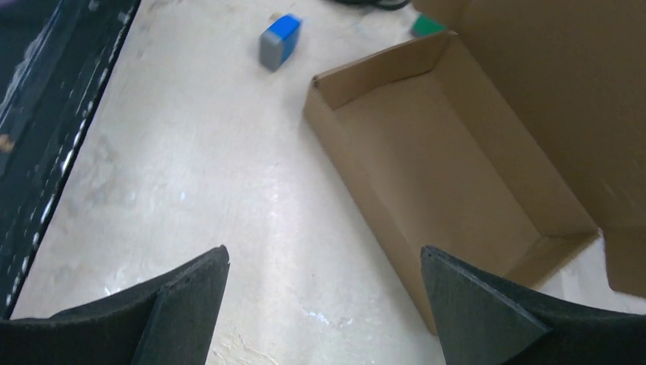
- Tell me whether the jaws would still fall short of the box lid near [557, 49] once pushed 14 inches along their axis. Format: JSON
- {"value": false}
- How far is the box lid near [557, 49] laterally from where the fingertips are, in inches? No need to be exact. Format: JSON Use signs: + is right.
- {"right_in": 8}
